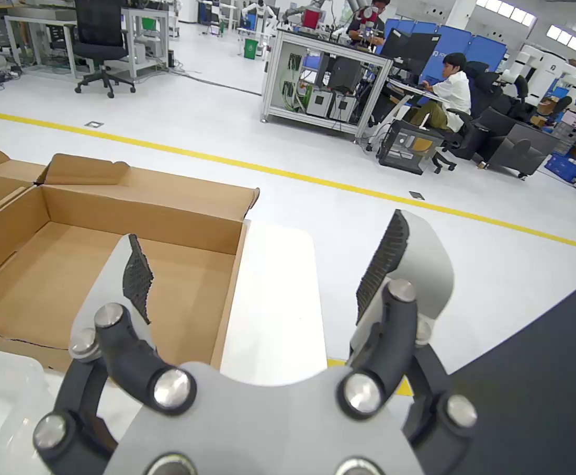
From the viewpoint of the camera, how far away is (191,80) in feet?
11.413

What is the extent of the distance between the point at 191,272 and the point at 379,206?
196.5 centimetres

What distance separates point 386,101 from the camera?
2836mm

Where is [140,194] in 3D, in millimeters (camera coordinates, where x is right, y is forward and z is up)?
(-241, 383, 67)

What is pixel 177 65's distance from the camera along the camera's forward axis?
3714 mm

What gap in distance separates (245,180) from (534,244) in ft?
8.846

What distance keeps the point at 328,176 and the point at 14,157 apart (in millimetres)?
2327

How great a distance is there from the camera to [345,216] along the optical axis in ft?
6.160

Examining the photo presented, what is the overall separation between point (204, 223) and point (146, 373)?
33.3cm

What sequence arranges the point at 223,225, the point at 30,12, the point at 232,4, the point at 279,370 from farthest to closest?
the point at 232,4, the point at 30,12, the point at 223,225, the point at 279,370

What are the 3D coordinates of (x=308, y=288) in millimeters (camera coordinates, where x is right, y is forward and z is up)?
(26, 399, -80)

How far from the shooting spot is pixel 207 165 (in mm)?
1930

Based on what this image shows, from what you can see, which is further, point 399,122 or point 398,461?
point 399,122

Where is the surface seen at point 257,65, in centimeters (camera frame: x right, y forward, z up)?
(-65.5, 479.6, 348.5)

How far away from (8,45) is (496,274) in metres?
5.692

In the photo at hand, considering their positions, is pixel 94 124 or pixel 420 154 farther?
pixel 420 154

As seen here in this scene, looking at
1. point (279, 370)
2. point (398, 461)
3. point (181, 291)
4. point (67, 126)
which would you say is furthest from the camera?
point (67, 126)

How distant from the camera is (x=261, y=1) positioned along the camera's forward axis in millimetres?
4910

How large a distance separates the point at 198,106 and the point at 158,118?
604mm

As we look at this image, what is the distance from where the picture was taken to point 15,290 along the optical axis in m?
0.281

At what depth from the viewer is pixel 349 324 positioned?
4.159ft

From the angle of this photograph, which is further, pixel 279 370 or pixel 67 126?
pixel 67 126

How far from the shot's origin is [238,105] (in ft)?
10.060
